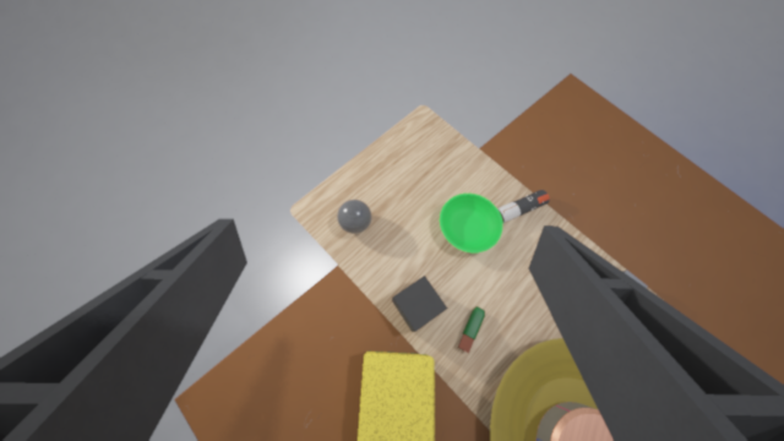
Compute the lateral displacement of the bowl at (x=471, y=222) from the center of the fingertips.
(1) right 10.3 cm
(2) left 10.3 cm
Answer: (1) right 10.3 cm
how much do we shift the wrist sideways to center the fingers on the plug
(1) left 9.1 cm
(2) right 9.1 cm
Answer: (2) right 9.1 cm
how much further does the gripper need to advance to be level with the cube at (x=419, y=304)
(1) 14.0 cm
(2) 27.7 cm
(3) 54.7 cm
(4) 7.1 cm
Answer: (1) 14.0 cm
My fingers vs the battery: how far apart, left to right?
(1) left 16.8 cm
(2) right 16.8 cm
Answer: (2) right 16.8 cm
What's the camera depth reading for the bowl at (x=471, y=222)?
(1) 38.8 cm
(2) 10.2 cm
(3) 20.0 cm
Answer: (1) 38.8 cm
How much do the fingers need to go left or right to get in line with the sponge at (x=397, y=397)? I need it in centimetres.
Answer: right 0.6 cm
